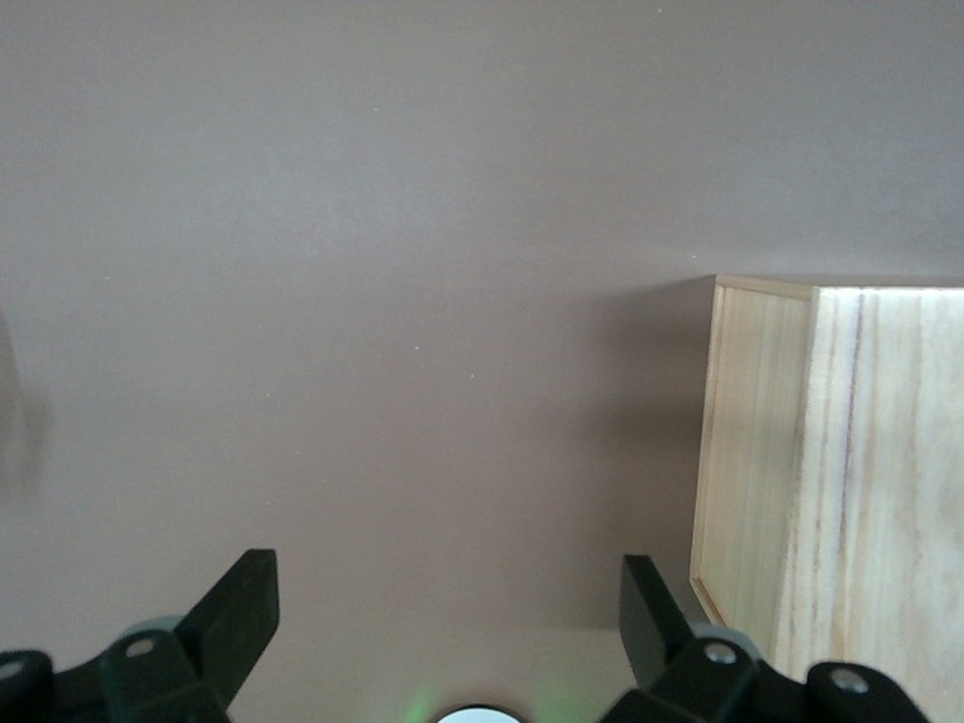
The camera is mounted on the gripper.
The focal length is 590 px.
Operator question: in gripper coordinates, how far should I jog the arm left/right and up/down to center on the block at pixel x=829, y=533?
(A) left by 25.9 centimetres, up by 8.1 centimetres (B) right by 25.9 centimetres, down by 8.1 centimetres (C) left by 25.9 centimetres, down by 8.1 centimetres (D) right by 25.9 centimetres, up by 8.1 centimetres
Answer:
(B)
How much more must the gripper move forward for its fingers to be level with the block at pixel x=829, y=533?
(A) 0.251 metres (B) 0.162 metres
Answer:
(A)
